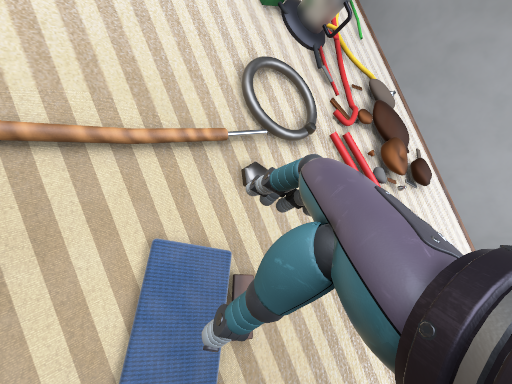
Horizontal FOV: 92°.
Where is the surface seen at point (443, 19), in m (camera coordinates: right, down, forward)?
(1.334, -1.228, 1.770)

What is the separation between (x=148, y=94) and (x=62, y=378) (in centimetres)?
37.7

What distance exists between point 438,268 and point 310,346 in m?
0.437

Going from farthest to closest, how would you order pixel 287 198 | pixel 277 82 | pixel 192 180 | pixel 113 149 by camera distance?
pixel 277 82
pixel 192 180
pixel 113 149
pixel 287 198

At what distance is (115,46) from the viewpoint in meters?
0.389

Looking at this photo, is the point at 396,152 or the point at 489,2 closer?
the point at 396,152

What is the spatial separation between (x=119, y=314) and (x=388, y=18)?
2.626 meters

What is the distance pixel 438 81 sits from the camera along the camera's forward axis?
188.7 centimetres

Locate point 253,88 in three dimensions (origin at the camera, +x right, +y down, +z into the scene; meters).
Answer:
(-0.005, -0.208, 0.500)

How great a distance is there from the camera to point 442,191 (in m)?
0.912

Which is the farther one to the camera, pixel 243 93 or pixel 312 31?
pixel 312 31

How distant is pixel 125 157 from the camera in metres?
0.351

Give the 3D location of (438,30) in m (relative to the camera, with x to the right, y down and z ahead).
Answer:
(1.326, -1.173, 1.806)

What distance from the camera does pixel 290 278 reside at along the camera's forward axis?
9.9 centimetres

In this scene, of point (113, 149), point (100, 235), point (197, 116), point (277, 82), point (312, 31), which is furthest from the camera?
point (312, 31)

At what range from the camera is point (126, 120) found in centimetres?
36.6

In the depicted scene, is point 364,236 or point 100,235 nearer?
point 364,236

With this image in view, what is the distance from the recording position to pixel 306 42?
0.668 meters

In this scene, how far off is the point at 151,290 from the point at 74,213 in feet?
0.435

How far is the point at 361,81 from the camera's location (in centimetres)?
80.6

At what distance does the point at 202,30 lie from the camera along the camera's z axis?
19.52 inches

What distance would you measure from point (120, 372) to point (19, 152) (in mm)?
280

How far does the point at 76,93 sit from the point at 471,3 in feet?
7.855
